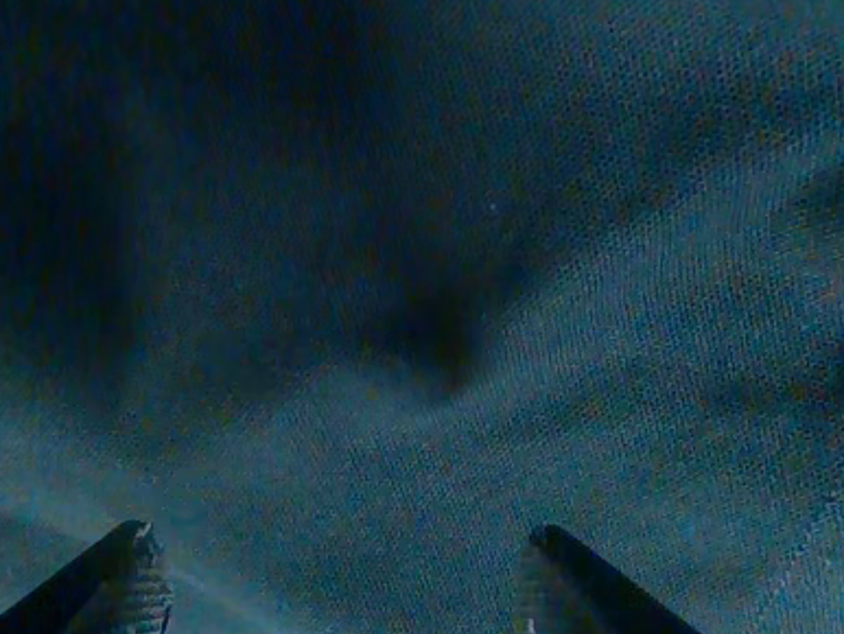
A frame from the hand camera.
Move the jaws to point at the fabric at (342, 239): how far each way? A rough figure will do. Say it as you would aloud.
Zero millimetres to the right / thirty-two millimetres up.

How far ahead of the fingertips, in the direction they point, is the fabric at (342, 239)? A rough figure will do. Say it as you would aloud.
Thirty-seven millimetres.

